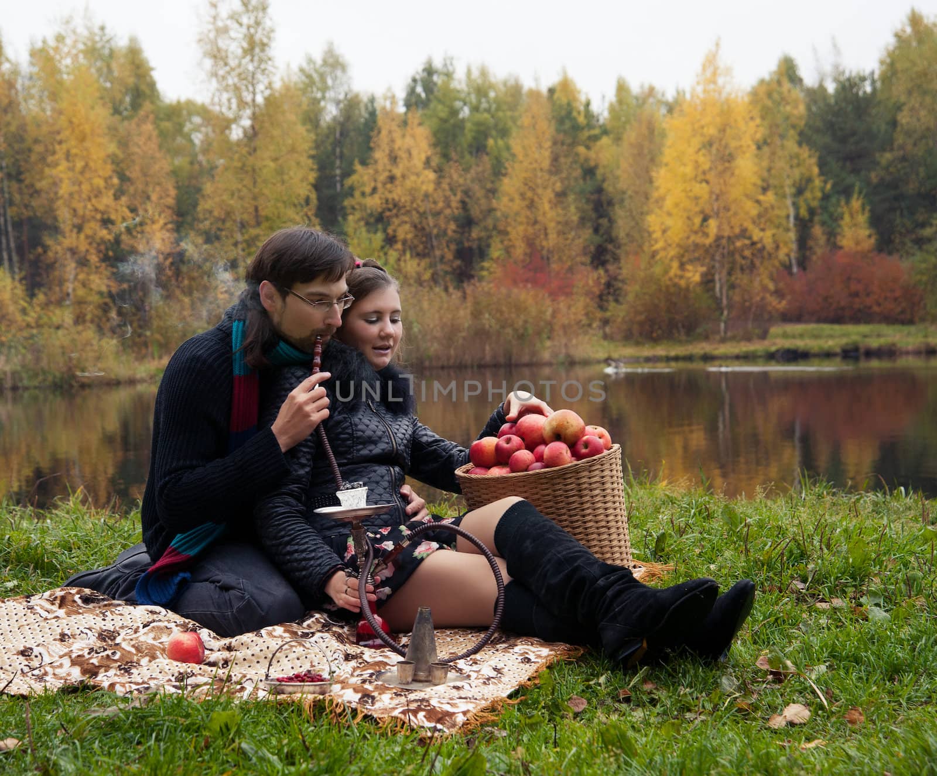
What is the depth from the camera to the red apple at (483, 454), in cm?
326.4
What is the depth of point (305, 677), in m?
2.20
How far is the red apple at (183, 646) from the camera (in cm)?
247.9
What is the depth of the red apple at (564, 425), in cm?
315.4
